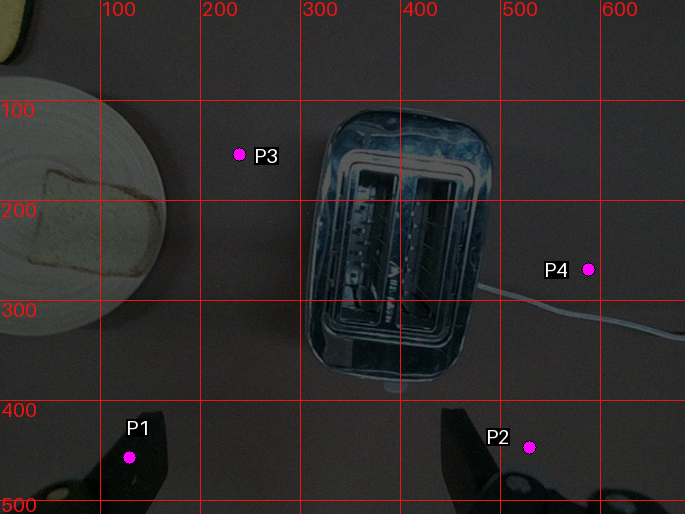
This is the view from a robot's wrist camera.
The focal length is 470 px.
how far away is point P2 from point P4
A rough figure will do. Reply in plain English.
A straight line from point P4 to point P2 would be 256 millimeters long.
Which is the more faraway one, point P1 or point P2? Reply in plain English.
Between point P1 and point P2, the more distant from the lens is point P2.
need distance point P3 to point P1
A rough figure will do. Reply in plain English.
In the real scene, point P3 and point P1 are separated by 499 millimeters, point to point.
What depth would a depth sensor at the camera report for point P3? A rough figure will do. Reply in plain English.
The depth of point P3 is 582 millimeters.
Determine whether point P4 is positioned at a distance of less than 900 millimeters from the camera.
yes
